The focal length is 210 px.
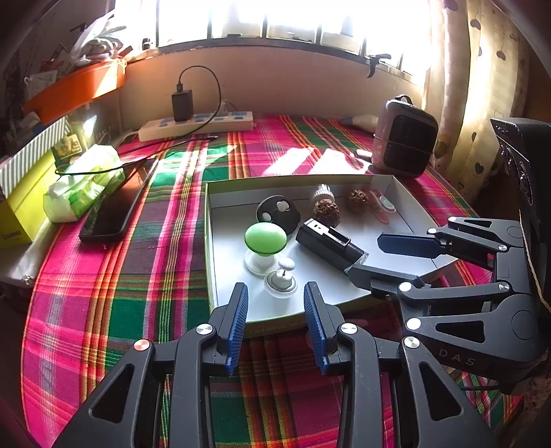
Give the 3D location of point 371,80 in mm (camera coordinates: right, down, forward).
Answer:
(278, -444, 448)

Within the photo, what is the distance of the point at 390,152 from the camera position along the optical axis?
298 mm

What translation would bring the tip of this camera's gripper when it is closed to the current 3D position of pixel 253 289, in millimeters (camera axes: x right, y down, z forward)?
(-18, 10, 36)

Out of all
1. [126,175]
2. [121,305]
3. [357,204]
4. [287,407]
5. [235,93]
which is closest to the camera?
[287,407]

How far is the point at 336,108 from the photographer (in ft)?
1.687

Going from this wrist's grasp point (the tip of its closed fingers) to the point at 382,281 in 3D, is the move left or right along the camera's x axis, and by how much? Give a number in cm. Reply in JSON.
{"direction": "right", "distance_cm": 6.8}

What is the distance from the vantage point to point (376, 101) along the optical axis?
1.625 ft

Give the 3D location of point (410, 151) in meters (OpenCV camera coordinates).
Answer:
(0.230, -0.140, 0.288)

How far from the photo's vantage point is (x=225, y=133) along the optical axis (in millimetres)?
382

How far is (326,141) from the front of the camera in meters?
0.403

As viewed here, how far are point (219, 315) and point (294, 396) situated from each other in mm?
86

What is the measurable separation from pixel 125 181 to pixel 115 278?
170 millimetres

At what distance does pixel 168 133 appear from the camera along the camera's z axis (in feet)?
1.208

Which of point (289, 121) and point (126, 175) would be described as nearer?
point (126, 175)

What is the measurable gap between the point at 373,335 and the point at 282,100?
56.0 centimetres

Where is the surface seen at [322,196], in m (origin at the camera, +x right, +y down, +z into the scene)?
(0.050, -0.040, 0.218)

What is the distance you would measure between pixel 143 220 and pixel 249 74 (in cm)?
45.2

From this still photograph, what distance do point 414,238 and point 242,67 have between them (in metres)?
0.534

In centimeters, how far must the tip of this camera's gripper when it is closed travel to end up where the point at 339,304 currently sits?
4.2

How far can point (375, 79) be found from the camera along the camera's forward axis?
44.5cm

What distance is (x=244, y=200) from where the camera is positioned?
228 millimetres

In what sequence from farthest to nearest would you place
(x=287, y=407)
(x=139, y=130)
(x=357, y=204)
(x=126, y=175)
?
(x=139, y=130) > (x=126, y=175) > (x=357, y=204) > (x=287, y=407)

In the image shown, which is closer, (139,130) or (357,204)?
(357,204)

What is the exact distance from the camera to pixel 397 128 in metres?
0.268

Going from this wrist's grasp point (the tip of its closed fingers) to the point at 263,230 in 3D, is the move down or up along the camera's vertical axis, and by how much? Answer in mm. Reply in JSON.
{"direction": "up", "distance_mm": 37}

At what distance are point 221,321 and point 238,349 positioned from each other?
1.4 cm
